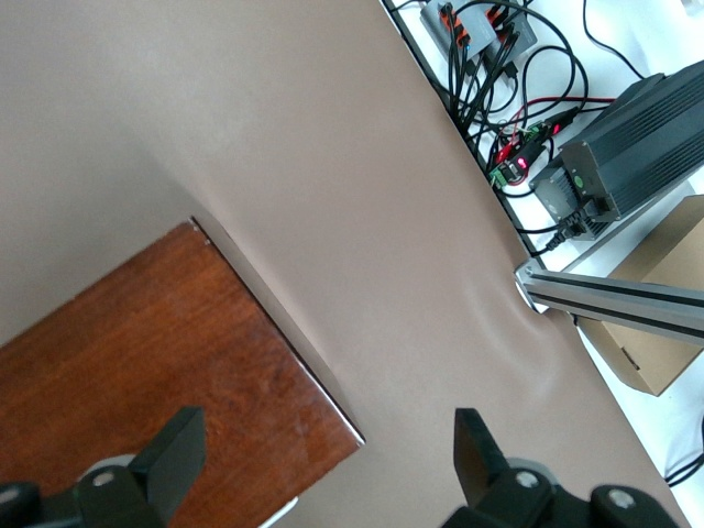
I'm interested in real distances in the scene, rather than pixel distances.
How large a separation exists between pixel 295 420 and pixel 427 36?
1.763 ft

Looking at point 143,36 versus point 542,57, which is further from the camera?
point 542,57

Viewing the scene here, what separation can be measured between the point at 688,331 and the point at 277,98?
1.733 ft

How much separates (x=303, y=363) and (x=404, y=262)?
277mm

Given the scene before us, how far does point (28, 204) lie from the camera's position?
50.8 centimetres

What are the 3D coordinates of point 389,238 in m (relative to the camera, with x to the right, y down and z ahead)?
(0.049, -0.043, 0.605)

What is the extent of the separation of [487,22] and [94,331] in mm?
596

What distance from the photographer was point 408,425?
2.073 feet

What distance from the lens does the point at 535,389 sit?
2.207ft

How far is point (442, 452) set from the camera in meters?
0.647

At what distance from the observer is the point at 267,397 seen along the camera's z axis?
37.4 centimetres

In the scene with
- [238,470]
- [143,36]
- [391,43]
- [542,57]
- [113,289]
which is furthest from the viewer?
[542,57]

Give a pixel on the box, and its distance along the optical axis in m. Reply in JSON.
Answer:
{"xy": [165, 342], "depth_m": 0.353}

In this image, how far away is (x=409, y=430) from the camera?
2.077ft

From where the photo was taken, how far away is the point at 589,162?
1.805 ft

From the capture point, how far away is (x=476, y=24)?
0.572m

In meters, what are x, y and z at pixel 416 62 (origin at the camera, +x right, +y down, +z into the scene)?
(0.085, -0.290, 0.595)

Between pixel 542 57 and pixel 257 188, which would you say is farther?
pixel 542 57
